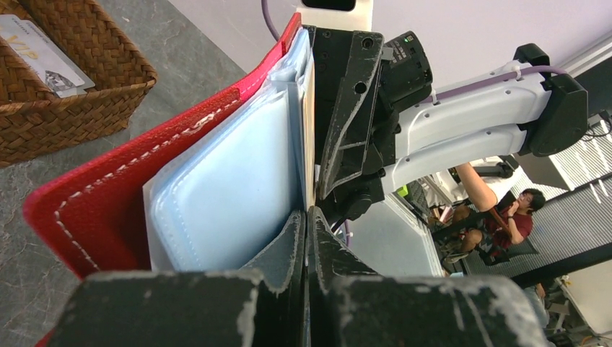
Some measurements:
Quick check: how far is the surface at (207, 116) from the surface at (335, 76), in cm?
=> 13.9
Quick check: how far is the surface at (169, 184) from the surface at (514, 104), in cm?
=> 38.9
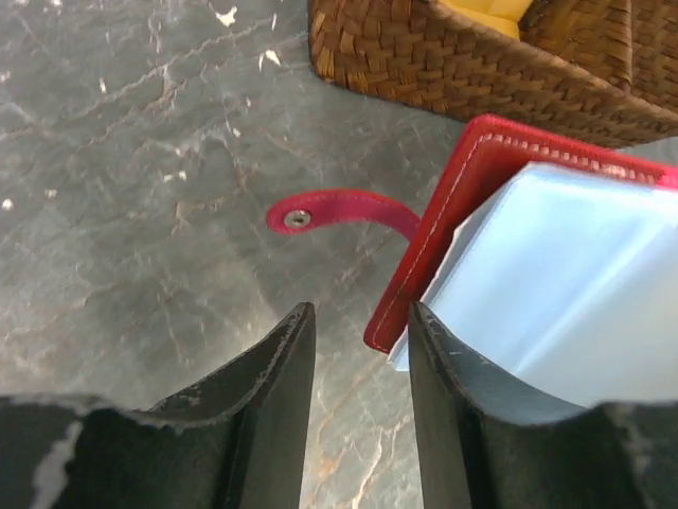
Quick check: how far is the surface at (542, 226) from the surface at (619, 331), in cm?
=> 5.3
Quick check: how far is the surface at (557, 101) from the surface at (611, 326), in cm?
=> 14.7
